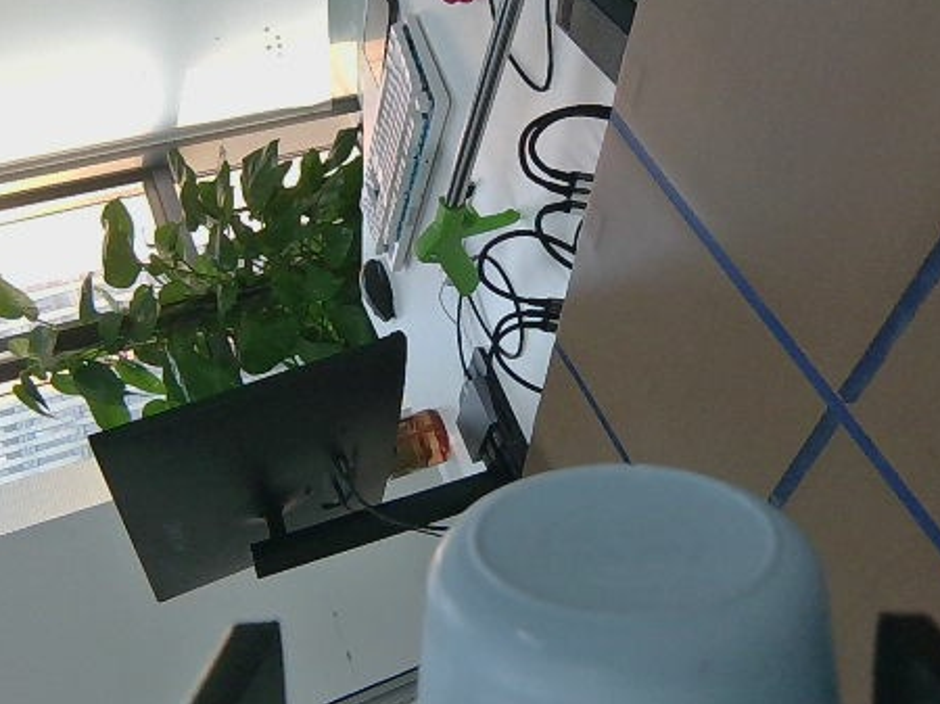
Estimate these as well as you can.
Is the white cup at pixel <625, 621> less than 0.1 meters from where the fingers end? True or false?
True
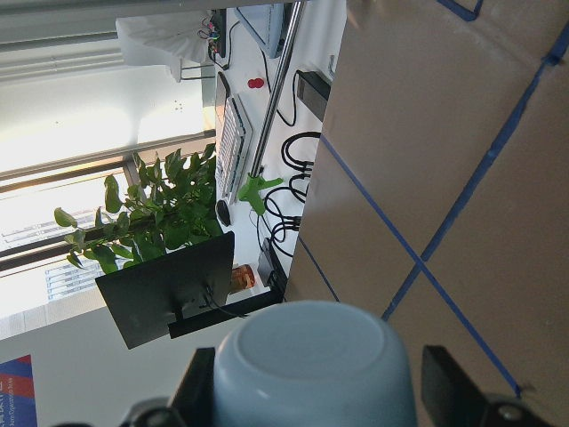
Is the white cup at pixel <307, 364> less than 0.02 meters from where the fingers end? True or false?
False
